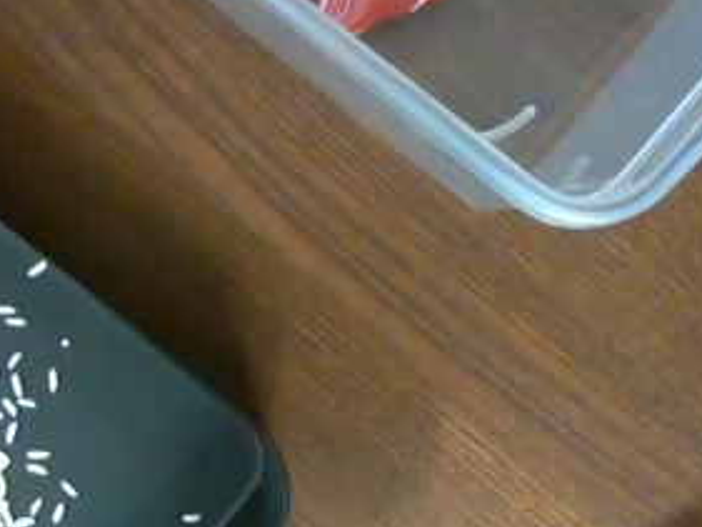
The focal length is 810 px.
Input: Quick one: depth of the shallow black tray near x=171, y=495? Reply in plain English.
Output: The shallow black tray near x=171, y=495 lies at roughly 9.5 in from the camera.
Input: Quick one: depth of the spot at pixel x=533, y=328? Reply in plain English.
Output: The spot at pixel x=533, y=328 lies at roughly 9.8 in from the camera.
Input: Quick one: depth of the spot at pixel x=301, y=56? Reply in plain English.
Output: The spot at pixel x=301, y=56 lies at roughly 9.8 in from the camera.
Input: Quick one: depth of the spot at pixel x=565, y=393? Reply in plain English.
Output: The spot at pixel x=565, y=393 lies at roughly 9.8 in from the camera.
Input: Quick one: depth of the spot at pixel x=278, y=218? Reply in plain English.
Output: The spot at pixel x=278, y=218 lies at roughly 9.8 in from the camera.
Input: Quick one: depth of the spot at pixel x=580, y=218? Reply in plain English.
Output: The spot at pixel x=580, y=218 lies at roughly 6.0 in from the camera.
